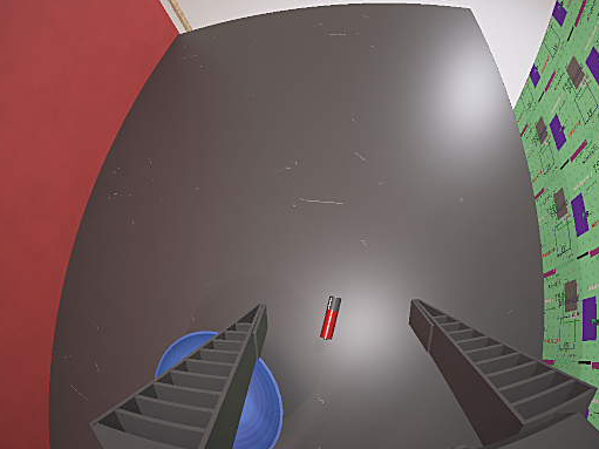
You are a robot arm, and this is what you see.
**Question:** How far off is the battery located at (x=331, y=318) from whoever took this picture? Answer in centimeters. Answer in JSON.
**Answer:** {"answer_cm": 32.0}

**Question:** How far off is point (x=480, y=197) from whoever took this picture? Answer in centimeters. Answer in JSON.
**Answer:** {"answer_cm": 33.7}

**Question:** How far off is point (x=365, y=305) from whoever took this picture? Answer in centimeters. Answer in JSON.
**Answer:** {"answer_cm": 33.0}

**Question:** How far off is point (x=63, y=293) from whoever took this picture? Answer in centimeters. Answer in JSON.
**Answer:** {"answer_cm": 45.7}

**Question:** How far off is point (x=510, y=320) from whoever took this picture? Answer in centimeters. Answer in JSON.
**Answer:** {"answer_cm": 27.5}

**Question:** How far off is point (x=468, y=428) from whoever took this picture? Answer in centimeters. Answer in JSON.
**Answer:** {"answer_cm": 24.3}

